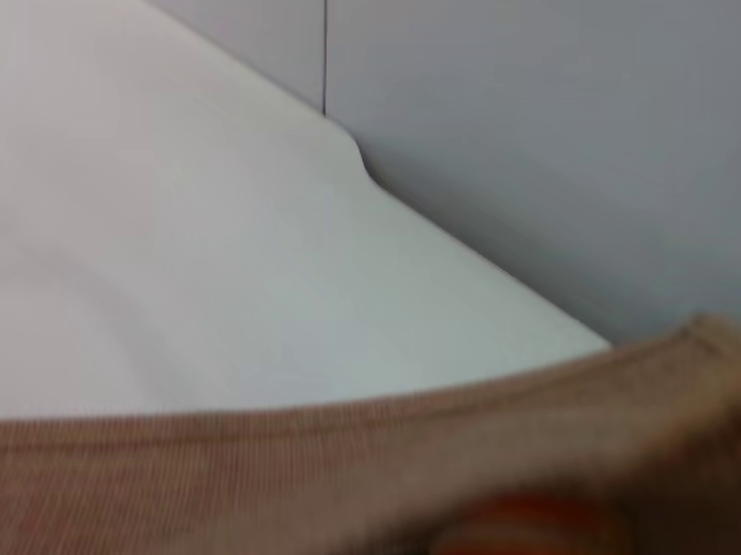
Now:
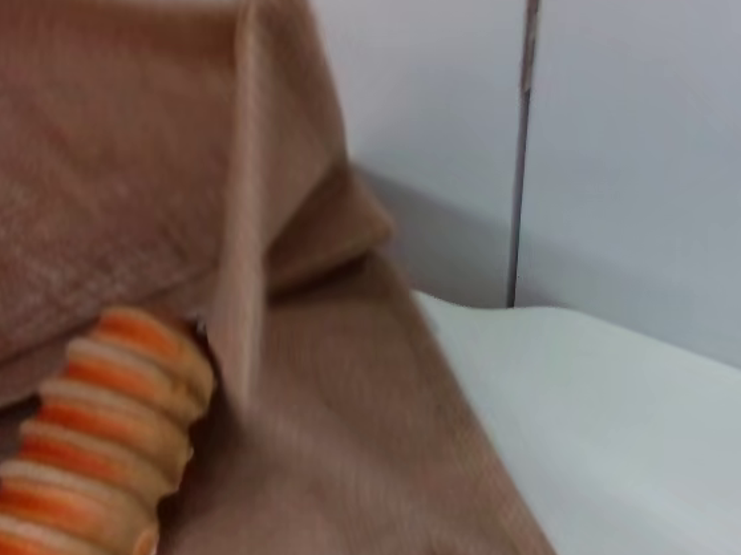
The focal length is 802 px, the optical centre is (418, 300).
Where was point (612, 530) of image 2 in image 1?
out of view
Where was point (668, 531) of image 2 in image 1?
out of view
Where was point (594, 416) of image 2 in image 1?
out of view
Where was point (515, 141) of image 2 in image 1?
out of view
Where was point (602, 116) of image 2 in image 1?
out of view
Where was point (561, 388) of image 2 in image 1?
out of view
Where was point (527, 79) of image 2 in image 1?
out of view
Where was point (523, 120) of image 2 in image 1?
out of view
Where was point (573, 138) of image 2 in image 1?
out of view
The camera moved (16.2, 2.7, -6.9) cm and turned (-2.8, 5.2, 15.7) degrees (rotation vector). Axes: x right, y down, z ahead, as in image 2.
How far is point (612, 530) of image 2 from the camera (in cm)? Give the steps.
In image 1: out of view, so can't triangulate
Depth ≈ 30.9 cm
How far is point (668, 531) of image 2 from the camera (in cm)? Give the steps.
In image 1: out of view, so can't triangulate
Depth ≈ 30.8 cm
